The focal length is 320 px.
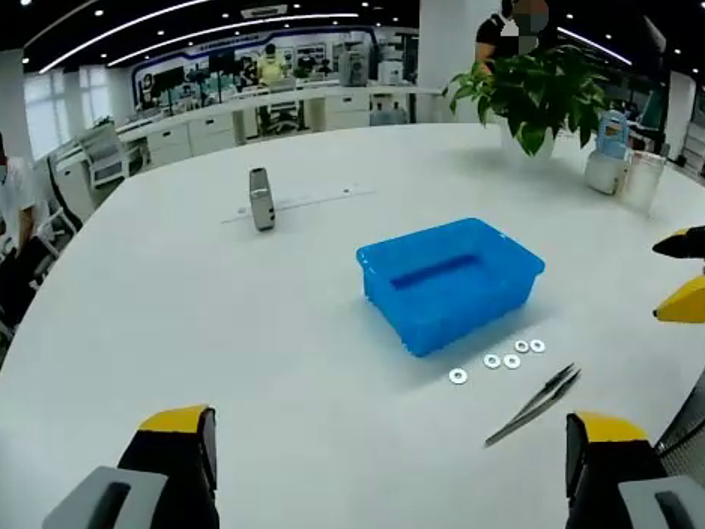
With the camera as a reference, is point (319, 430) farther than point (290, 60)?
No

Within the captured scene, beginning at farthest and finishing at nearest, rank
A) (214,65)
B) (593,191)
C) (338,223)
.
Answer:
(214,65), (593,191), (338,223)

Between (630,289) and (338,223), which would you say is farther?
(338,223)

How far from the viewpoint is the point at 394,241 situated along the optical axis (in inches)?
13.15

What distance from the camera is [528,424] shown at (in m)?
0.203

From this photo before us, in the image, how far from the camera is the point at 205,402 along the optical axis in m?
0.245

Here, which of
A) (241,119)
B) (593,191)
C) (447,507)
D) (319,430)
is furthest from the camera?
(241,119)

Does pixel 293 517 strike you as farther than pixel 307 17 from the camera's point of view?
No

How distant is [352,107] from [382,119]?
1178 mm

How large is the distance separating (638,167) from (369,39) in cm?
529.7

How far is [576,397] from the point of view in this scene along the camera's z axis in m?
0.211

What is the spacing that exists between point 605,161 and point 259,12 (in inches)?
211.15

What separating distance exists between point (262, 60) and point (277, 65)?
0.261 meters

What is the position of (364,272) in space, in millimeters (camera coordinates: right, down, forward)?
(12, 8, 317)

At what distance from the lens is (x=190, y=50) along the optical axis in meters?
3.924

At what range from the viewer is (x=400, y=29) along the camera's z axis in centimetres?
423.1

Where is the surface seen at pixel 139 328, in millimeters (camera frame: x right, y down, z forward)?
(-265, 78, 320)

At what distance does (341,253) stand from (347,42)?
538.4 cm

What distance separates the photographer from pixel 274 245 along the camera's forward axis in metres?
0.446

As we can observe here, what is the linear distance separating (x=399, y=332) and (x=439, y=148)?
68.3 centimetres

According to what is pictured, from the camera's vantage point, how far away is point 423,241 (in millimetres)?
349

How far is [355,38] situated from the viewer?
4336 millimetres

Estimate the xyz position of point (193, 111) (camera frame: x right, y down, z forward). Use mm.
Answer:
(-1519, -1374, 2420)
